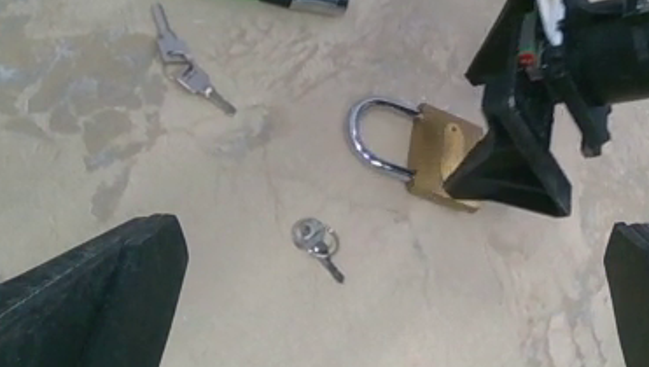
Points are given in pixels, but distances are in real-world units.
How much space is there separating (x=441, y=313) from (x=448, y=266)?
0.104 feet

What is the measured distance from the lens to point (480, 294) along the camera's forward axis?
497 mm

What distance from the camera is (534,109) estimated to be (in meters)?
0.365

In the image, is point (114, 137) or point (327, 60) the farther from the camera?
point (327, 60)

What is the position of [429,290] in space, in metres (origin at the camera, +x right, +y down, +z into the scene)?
(0.068, 0.068, 0.483)

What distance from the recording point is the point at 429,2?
56.2 cm

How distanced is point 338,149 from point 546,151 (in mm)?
154

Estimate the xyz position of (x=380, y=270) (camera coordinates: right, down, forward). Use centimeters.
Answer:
(3.6, 5.3, 47.4)

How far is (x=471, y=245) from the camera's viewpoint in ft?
1.659

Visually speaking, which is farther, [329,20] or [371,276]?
[329,20]

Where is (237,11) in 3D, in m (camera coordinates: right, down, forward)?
(-0.055, -0.112, 0.493)

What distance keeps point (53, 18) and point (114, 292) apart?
35.7 cm

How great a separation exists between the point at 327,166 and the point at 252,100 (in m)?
0.062

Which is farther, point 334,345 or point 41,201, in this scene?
point 334,345

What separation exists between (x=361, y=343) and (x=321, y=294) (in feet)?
0.122

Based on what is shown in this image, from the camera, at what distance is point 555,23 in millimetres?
360

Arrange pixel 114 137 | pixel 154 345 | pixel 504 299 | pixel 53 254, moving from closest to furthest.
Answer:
pixel 154 345, pixel 53 254, pixel 114 137, pixel 504 299

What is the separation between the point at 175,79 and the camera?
46.0cm

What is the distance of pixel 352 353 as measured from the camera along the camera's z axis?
44.9 centimetres

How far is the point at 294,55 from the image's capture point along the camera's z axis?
19.65 inches

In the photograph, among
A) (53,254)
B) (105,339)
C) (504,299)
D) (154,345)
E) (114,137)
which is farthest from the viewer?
(504,299)

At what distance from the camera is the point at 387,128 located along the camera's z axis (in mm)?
510

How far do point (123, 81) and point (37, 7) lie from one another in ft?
0.202
